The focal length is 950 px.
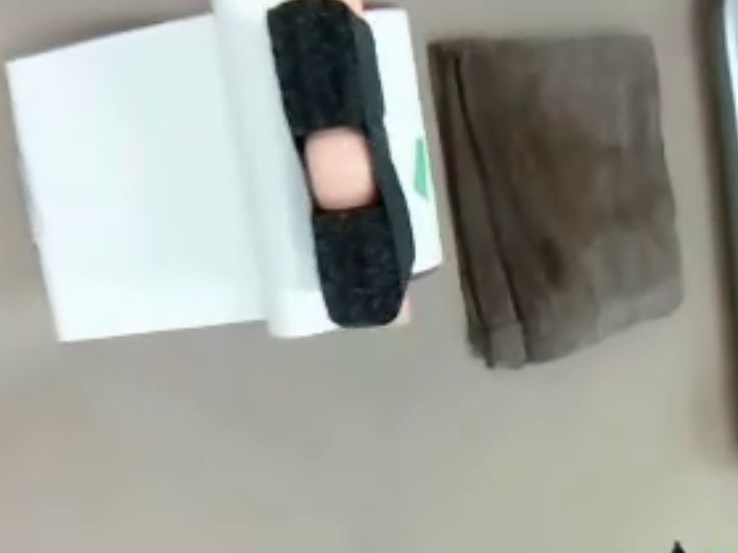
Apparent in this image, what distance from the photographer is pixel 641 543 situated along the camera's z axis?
555mm

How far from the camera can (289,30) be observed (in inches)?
8.69

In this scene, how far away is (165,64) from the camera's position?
30.4 centimetres

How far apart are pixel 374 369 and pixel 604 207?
16.8 cm

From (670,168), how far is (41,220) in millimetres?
382

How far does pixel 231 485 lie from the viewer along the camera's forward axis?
1.250 ft

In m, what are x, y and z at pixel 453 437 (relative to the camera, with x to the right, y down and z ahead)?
(0.041, 0.078, 0.455)

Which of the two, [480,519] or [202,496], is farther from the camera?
[480,519]

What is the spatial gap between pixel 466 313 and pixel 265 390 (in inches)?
4.56

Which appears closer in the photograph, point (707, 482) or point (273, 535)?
point (273, 535)

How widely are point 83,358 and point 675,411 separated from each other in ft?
1.246

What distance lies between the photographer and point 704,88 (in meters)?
0.582

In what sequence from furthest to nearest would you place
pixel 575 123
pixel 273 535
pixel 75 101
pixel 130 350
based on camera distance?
1. pixel 575 123
2. pixel 273 535
3. pixel 130 350
4. pixel 75 101

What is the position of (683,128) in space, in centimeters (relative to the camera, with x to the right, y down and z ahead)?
(19.4, -9.4, 56.8)

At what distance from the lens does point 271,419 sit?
0.392 m

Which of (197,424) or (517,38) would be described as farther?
(517,38)

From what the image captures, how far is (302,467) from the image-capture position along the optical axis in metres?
0.402

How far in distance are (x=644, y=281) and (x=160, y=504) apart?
0.300 m

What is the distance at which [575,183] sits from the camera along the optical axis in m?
0.490

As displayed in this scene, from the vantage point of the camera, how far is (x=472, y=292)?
45.4 cm

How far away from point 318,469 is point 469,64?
0.199 m

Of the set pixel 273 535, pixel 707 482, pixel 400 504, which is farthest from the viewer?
pixel 707 482

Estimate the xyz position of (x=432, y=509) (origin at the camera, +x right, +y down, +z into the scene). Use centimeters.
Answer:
(3.0, 11.2, 44.8)
